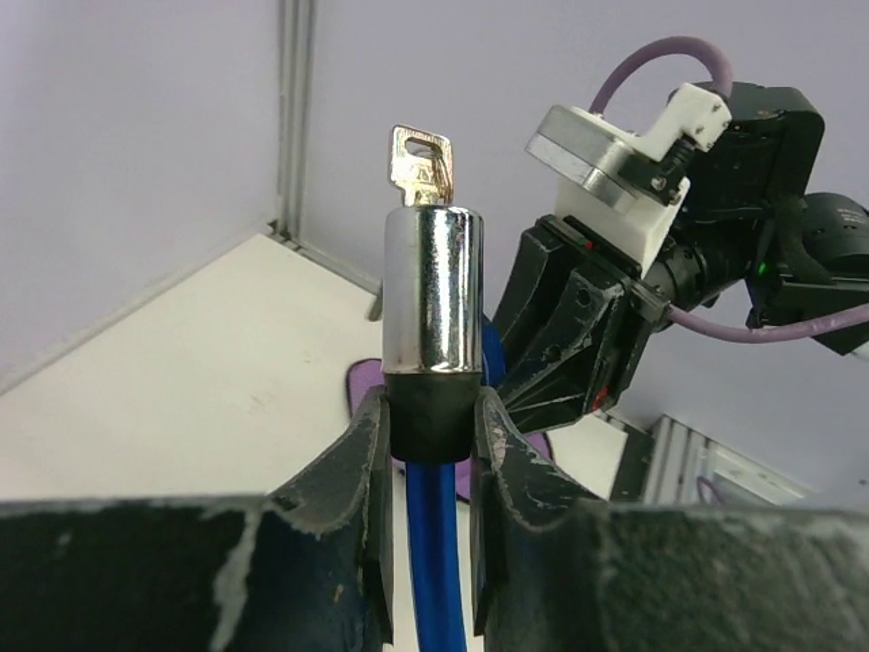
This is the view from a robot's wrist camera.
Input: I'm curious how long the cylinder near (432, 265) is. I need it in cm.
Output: It measures roughly 5.9 centimetres.
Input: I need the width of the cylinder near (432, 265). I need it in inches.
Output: I'd say 0.9 inches.
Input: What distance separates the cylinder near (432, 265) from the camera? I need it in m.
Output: Somewhere near 0.122 metres.
